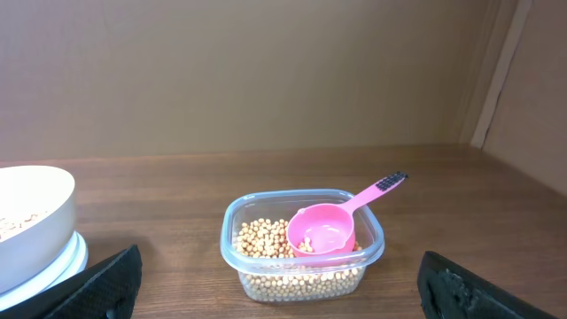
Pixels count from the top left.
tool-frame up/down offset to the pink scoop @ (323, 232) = Down by 14.5 centimetres.
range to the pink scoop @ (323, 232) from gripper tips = 24.9 centimetres.
